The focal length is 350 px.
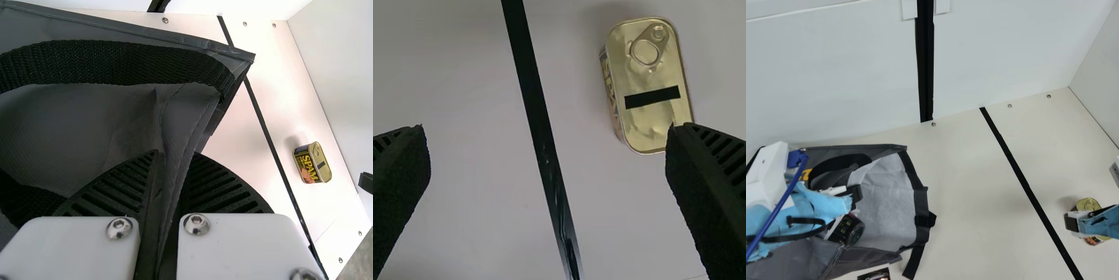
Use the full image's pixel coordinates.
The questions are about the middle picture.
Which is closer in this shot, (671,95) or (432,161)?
(671,95)

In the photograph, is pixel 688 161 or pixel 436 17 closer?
pixel 688 161

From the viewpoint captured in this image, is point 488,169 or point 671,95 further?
point 488,169

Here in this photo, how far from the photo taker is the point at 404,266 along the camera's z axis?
0.311 metres

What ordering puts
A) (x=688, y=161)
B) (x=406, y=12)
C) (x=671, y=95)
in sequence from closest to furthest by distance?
(x=688, y=161) → (x=671, y=95) → (x=406, y=12)

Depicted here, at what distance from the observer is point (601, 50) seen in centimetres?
28.8

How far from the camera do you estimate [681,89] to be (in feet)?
0.845

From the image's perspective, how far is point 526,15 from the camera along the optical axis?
11.65 inches

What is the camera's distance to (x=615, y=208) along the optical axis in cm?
31.0

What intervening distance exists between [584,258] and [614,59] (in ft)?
0.574

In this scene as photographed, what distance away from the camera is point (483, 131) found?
0.303 metres

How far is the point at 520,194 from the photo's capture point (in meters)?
0.308

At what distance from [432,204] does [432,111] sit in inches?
3.15

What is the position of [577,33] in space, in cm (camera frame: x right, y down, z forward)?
(1.6, -9.4, 29.8)

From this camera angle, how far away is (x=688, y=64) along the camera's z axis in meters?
0.301

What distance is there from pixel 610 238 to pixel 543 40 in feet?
0.600

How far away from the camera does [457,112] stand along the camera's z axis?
30.2 centimetres

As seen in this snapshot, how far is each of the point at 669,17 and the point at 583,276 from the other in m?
0.241

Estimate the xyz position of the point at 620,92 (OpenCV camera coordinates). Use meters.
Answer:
(0.045, -0.036, 0.256)

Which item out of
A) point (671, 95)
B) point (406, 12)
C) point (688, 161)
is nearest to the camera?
point (688, 161)

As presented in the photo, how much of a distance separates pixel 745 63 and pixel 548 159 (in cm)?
19.7

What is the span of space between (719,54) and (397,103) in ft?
0.939

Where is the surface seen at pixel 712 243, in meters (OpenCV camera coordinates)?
(0.036, 0.024, 0.081)
